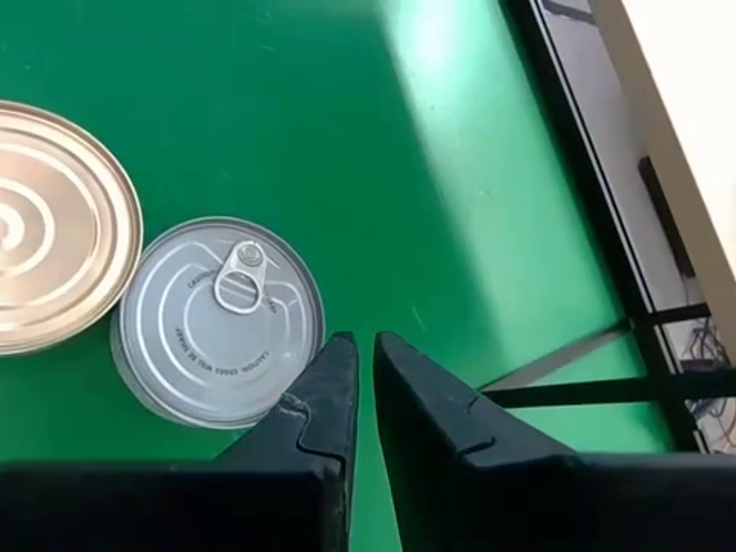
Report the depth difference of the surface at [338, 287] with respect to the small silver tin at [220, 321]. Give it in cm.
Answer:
7.5 cm
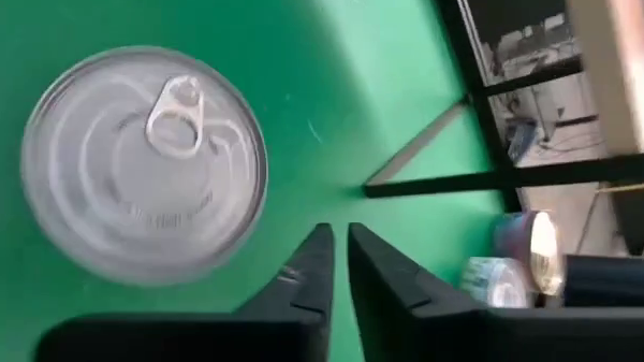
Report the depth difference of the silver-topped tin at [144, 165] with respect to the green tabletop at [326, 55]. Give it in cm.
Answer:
-11.5 cm
